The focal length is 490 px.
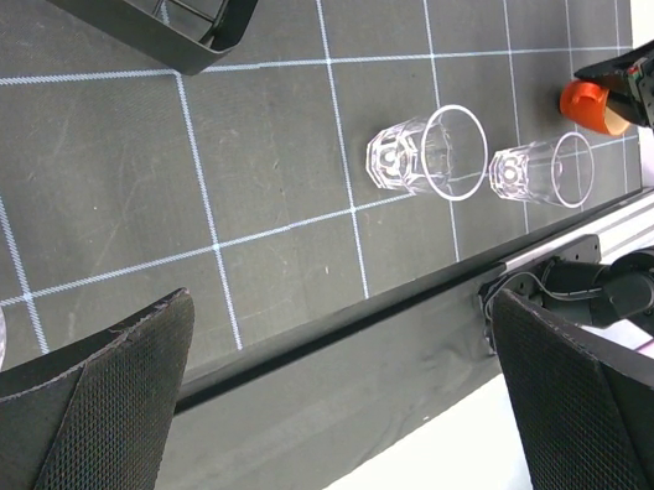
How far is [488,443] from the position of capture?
0.466m

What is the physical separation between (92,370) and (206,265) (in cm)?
21.9

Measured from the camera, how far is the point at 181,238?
0.300 metres

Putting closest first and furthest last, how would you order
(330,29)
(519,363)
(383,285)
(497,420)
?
(519,363) < (330,29) < (383,285) < (497,420)

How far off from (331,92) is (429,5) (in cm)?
12.6

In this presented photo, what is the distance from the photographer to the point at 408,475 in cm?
41.0

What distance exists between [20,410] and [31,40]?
0.245 meters

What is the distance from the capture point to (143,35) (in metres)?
0.241

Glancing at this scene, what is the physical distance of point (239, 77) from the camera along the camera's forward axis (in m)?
0.312

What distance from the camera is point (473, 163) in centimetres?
42.7

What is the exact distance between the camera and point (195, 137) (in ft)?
0.985

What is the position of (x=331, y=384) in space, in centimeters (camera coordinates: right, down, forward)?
(0.4, 10.4, 36.2)

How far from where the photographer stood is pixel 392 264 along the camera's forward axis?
39.1 cm

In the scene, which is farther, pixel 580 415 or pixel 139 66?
pixel 139 66

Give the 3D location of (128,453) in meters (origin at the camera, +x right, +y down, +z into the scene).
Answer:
(-0.043, 0.046, 0.108)

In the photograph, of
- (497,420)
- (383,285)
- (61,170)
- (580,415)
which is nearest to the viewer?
(580,415)

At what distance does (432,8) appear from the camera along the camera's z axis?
1.296ft

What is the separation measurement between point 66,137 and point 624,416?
0.914ft

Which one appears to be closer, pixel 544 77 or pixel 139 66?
pixel 139 66

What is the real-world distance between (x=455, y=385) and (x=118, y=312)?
0.958 feet

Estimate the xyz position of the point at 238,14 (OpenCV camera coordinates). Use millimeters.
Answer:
(-47, -123, 260)

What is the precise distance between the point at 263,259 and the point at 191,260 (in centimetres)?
4.8
